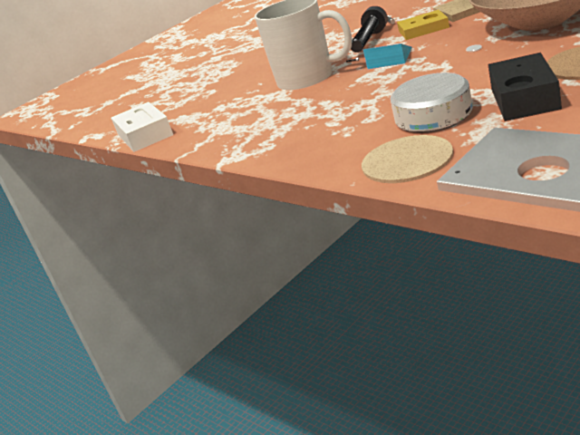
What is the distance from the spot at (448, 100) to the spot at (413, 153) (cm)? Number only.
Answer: 7
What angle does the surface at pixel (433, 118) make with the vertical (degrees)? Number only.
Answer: 0
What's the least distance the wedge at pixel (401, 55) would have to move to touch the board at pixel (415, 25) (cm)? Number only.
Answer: 3
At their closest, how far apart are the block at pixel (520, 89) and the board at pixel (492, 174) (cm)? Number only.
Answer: 3
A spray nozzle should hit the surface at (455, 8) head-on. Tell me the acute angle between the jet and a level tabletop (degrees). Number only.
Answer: 89
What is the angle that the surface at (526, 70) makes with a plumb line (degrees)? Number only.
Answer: 90
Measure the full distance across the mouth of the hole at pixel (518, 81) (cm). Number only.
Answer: 3
